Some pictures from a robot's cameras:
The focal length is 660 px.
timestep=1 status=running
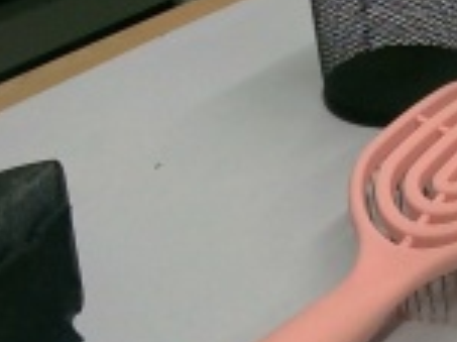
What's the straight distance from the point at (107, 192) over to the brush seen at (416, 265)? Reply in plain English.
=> 0.173 m or so.
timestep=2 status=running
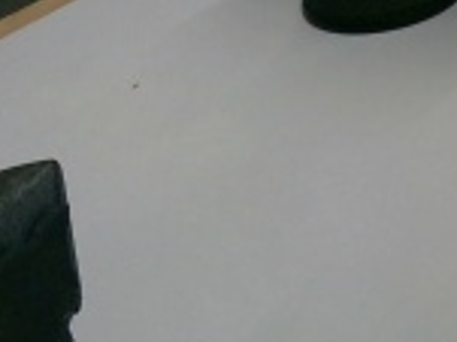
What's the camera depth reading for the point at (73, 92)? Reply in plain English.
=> Somewhere near 0.345 m.
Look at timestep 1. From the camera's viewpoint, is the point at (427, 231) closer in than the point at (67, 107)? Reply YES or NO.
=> YES
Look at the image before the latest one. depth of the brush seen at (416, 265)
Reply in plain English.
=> The brush seen at (416, 265) sits about 0.189 m away.
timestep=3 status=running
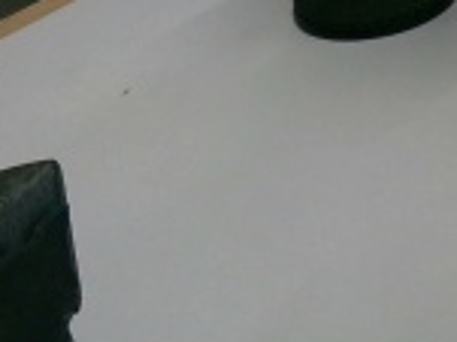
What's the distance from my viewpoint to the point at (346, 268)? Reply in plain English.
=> Estimated at 0.194 m.
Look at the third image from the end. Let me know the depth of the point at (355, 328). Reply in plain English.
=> Roughly 0.178 m from the viewpoint.
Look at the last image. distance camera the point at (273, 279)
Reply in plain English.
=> About 0.199 m from the camera.
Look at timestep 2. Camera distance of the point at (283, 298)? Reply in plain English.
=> Looks like 0.192 m.
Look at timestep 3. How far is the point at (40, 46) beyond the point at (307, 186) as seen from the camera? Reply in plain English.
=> Estimated 0.180 m.
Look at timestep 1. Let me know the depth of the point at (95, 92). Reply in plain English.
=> 0.427 m from the camera.
